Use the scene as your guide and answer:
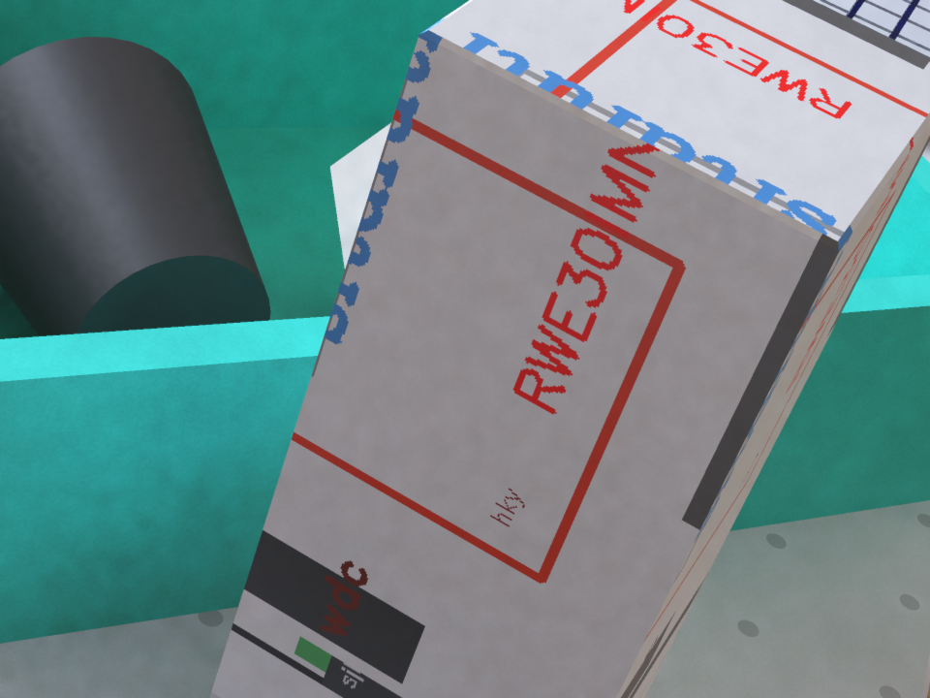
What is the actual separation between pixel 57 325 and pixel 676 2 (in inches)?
7.84

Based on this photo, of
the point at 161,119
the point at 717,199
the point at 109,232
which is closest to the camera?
the point at 717,199

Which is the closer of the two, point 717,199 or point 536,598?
point 717,199

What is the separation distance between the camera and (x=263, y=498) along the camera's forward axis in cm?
41.8

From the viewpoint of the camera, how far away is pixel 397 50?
1.980 feet

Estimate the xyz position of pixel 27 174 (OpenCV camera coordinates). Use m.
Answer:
(-0.103, -0.041, 0.451)

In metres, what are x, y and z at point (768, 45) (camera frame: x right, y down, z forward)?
(0.046, -0.046, 0.288)

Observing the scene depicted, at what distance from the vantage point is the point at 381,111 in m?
0.617

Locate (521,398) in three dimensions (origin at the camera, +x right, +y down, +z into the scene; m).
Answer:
(0.008, 0.007, 0.279)

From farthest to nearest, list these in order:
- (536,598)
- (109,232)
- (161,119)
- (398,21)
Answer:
(398,21), (161,119), (109,232), (536,598)

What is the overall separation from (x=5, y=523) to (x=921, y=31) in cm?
50.7

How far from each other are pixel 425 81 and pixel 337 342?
0.047 meters

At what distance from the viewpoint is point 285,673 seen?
1.071 ft

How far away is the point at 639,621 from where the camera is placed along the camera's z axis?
0.944ft

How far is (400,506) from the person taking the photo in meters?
0.299

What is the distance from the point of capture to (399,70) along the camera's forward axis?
609 mm

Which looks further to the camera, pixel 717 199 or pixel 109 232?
pixel 109 232

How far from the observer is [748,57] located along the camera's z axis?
0.283 metres

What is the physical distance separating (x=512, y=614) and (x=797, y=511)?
240mm

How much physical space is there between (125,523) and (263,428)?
3.5cm

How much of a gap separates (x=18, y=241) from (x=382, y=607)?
17.9 centimetres

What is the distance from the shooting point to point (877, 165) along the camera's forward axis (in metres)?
0.268
